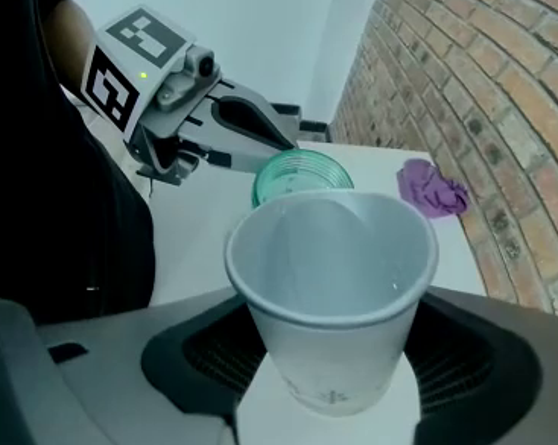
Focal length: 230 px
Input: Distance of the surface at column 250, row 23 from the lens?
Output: 98.6 cm
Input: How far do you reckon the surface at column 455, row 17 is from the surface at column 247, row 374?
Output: 72.0 cm
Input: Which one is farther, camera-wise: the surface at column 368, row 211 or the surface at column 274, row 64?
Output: The surface at column 274, row 64
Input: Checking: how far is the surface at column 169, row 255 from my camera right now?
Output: 36.2 cm
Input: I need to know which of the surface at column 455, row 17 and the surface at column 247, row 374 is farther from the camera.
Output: The surface at column 455, row 17
